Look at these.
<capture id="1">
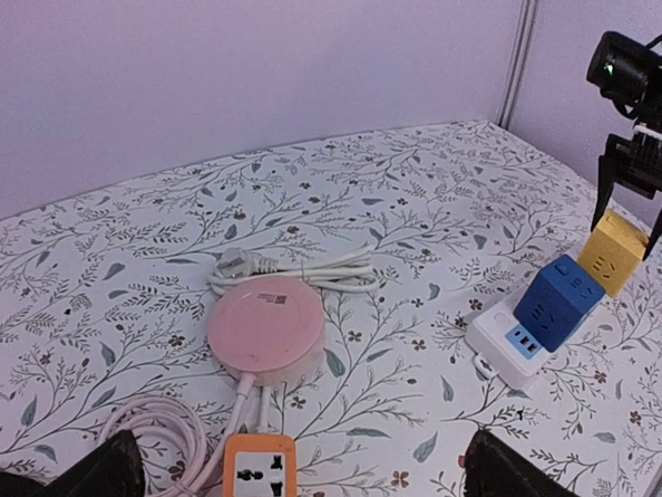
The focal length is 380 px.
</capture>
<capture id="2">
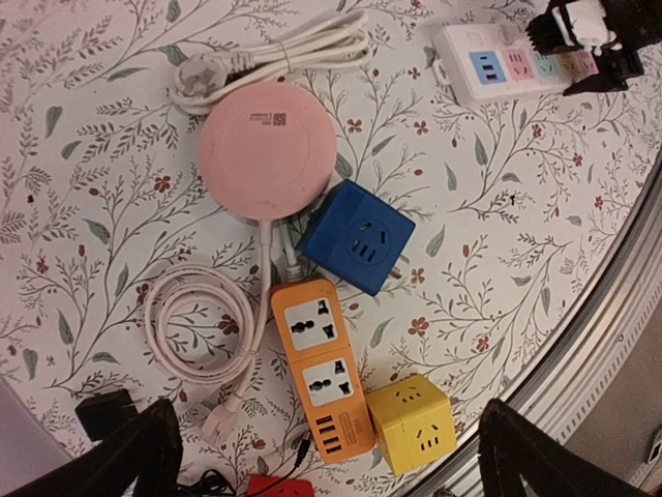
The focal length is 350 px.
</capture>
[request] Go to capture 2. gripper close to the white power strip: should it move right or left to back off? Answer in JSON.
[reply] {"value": "left"}
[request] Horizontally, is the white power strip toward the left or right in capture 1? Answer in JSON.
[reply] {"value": "right"}
